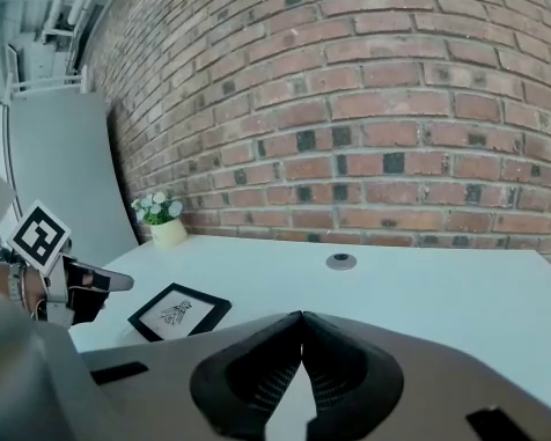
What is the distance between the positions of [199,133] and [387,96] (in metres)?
0.48

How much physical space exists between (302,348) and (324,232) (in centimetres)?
33.1

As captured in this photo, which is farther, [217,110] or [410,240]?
[217,110]

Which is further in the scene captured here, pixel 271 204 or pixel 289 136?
pixel 271 204

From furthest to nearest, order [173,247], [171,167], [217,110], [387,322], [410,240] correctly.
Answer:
[171,167] > [173,247] > [217,110] > [410,240] > [387,322]

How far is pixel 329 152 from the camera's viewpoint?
338 mm

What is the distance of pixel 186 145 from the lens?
519 mm

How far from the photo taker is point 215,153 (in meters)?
0.48

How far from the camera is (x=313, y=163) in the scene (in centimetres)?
36.3

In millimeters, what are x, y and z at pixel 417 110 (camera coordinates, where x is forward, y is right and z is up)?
(228, 248, 208)

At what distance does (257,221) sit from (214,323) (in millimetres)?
306

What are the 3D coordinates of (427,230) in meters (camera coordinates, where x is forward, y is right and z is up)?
(0.285, 0.318, -0.019)

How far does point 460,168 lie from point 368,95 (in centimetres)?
22.6

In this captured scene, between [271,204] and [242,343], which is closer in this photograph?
[242,343]

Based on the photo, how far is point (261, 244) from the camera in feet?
1.48

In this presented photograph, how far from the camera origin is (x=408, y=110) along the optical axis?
23.7 centimetres

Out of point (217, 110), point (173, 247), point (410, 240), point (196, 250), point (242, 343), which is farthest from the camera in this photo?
point (173, 247)

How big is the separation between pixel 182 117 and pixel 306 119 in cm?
40.3

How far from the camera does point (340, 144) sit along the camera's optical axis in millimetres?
321

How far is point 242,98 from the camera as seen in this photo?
1.254 ft

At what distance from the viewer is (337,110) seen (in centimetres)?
30.0

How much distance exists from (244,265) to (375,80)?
0.45m

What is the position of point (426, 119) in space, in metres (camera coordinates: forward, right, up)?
(0.225, 0.266, 0.192)
